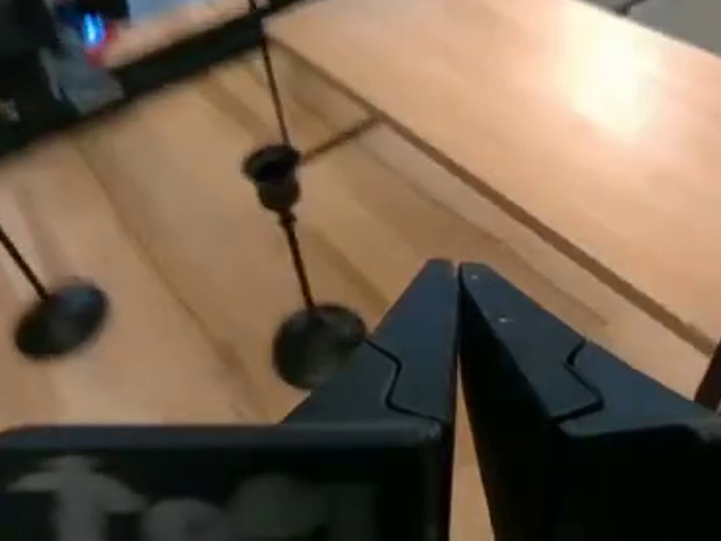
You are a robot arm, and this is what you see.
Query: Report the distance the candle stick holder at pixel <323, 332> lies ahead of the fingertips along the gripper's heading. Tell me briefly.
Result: Around 0.277m forward.
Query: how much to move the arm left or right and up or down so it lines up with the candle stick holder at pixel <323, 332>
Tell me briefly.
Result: 0.069m to the left and 0.188m down, then it's aligned.
